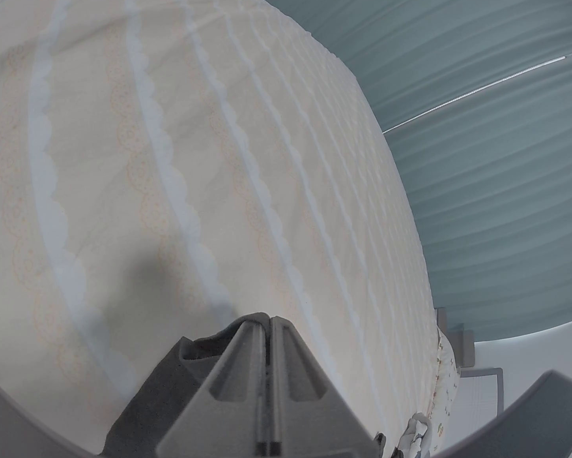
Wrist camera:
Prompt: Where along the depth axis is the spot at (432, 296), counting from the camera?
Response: 1310 millimetres

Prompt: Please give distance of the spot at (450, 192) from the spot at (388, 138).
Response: 512 millimetres

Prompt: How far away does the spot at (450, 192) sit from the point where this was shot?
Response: 1055 millimetres

